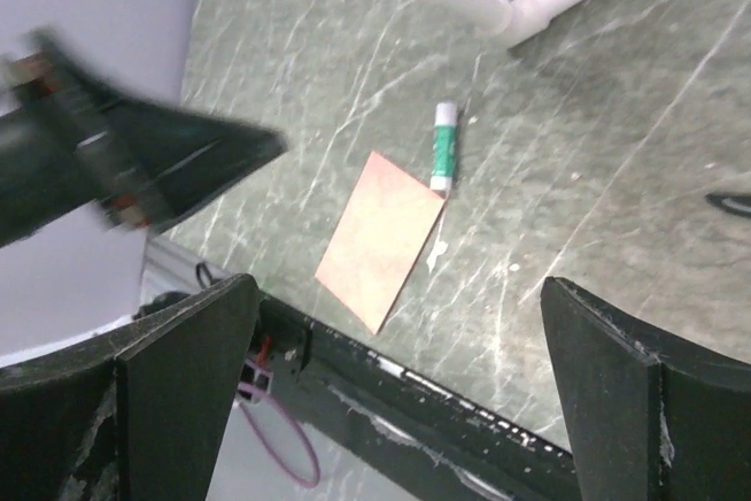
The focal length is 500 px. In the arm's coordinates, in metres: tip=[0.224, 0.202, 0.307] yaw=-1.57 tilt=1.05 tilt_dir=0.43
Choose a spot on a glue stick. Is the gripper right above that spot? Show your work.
Glue stick: pixel (444, 121)
Where the gripper would land: (634, 258)
Gap right in the picture ≈ -0.163 m
Gap up in the picture ≈ 0.127 m
Picture right, in the arm's axes = (cos(yaw), sin(yaw)) = (cos(-1.57), sin(-1.57)) = (0.001, -1.000)
Picture up, in the arm's axes = (-sin(yaw), cos(yaw)) = (1.000, 0.001)
Move = gap right × picture right + gap up × picture up = -0.163 × (0.001, -1.000) + 0.127 × (1.000, 0.001) = (0.127, 0.163) m
Target = tip + move = (0.224, 0.202) + (0.127, 0.163) = (0.351, 0.365) m
Length of the move = √(0.127² + 0.163²) = 0.207 m
Lined up (within 0.02 m)? 0.207 ≥ 0.02, so no
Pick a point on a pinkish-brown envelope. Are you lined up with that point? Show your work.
Pinkish-brown envelope: pixel (391, 213)
Where the gripper would land: (634, 258)
Gap right in the picture ≈ -0.238 m
Gap up in the picture ≈ 0.043 m
Picture right, in the arm's axes = (cos(yaw), sin(yaw)) = (cos(-1.57), sin(-1.57)) = (0.001, -1.000)
Picture up, in the arm's axes = (-sin(yaw), cos(yaw)) = (1.000, 0.001)
Move = gap right × picture right + gap up × picture up = -0.238 × (0.001, -1.000) + 0.043 × (1.000, 0.001) = (0.043, 0.238) m
Target = tip + move = (0.224, 0.202) + (0.043, 0.238) = (0.267, 0.440) m
Length of the move = √(0.043² + 0.238²) = 0.242 m
Lined up (within 0.02 m)? 0.242 ≥ 0.02, so no
